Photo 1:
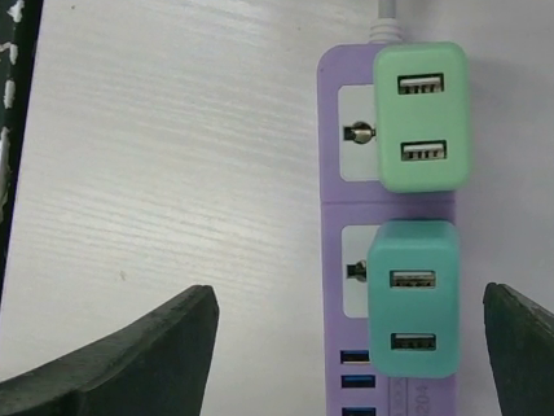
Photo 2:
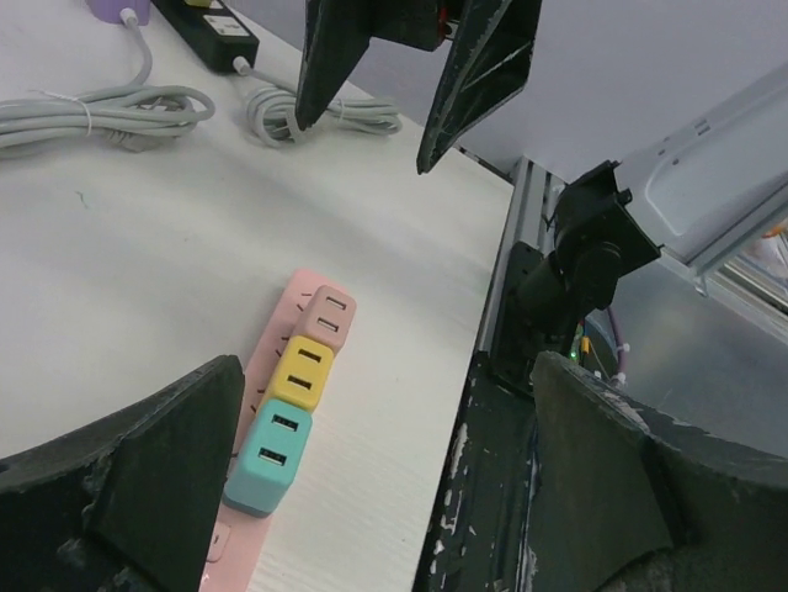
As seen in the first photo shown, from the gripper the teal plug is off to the right.
